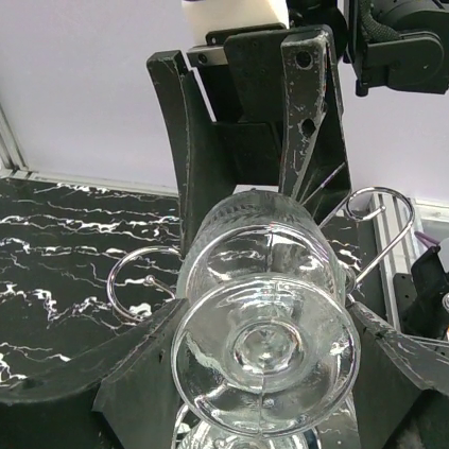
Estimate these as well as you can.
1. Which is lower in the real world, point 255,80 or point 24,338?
Point 24,338.
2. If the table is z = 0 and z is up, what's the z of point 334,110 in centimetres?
42.5 cm.
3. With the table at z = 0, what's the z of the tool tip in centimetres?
41.4 cm.
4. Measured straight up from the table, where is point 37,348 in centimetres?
0.0 cm.
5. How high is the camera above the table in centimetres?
53.9 cm.
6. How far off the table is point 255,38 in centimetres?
45.0 cm.
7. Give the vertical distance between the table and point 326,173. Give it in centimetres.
38.9 cm.
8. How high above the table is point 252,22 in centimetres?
45.4 cm.
